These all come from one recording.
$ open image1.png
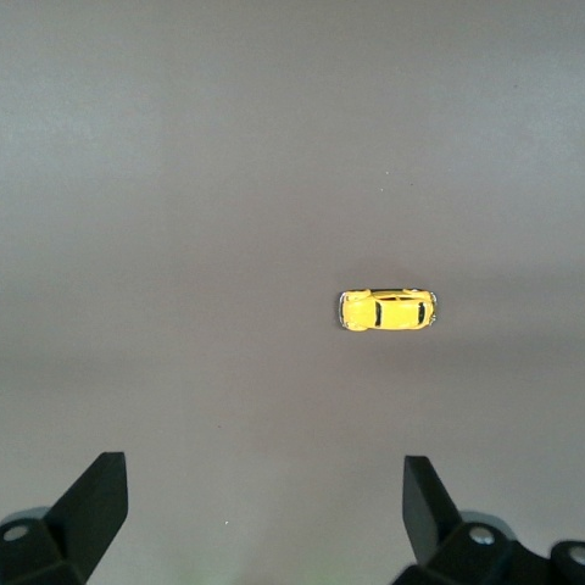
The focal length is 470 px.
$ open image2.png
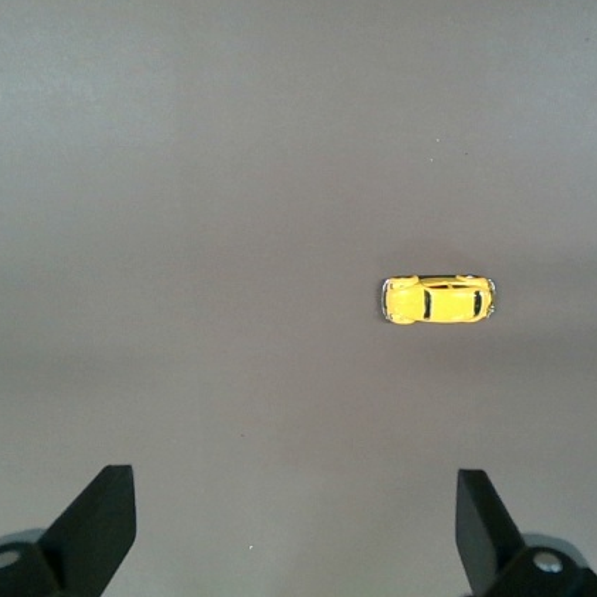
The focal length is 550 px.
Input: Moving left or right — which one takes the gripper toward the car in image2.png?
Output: Right.
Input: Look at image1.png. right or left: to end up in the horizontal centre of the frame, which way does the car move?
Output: Left.
